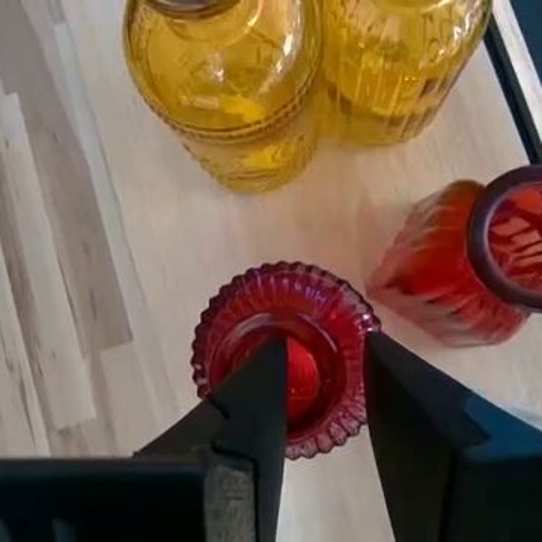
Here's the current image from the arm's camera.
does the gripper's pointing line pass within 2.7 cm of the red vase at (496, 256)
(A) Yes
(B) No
B
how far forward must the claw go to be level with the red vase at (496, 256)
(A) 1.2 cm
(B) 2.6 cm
B
